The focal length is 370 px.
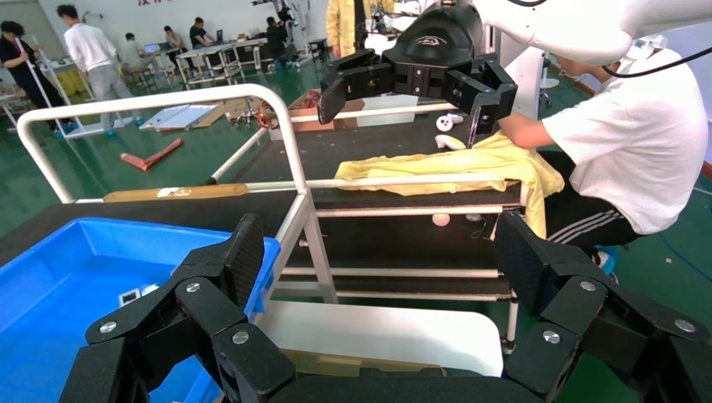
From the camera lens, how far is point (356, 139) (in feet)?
5.260

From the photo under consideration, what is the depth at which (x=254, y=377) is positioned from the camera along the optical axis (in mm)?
75

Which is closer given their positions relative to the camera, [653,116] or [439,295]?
[653,116]

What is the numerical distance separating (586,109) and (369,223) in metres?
0.899

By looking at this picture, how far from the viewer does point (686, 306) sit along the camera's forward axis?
140.0 cm

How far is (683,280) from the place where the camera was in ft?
4.973

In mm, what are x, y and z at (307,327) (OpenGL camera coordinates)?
(-102, -253, -756)

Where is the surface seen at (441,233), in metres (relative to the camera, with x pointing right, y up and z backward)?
(0.355, -0.117, -1.542)

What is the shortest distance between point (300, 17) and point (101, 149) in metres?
3.489

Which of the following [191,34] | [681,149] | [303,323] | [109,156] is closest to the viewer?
[303,323]

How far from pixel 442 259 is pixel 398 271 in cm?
20.3

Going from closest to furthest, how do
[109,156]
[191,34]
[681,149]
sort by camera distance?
[681,149]
[109,156]
[191,34]

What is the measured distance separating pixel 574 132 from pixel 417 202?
49.1cm

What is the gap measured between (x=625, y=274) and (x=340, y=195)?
4.270 feet

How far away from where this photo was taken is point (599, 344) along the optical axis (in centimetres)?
10.2

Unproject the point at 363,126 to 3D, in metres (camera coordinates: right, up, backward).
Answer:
(0.035, 0.391, -1.792)

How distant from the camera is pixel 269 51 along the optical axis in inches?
220.16

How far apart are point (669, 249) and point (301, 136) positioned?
5.893 ft

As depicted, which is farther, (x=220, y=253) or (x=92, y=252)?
(x=92, y=252)

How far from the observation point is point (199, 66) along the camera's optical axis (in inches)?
219.22

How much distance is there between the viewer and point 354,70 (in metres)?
0.319

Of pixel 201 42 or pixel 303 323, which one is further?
pixel 201 42

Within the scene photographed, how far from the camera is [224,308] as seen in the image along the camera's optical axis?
97 millimetres
